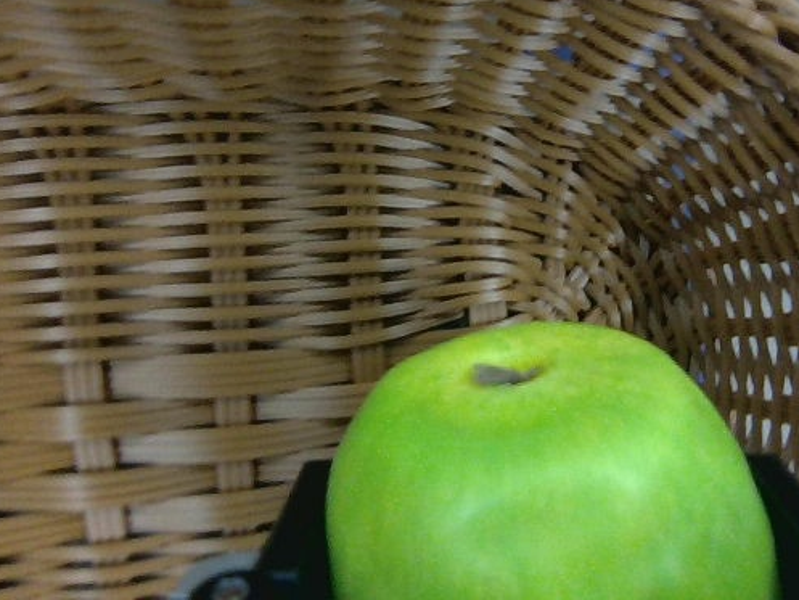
camera view, up or down, to get the fingers pointed at the green apple located at (537, 459)
a. down
b. up
b.
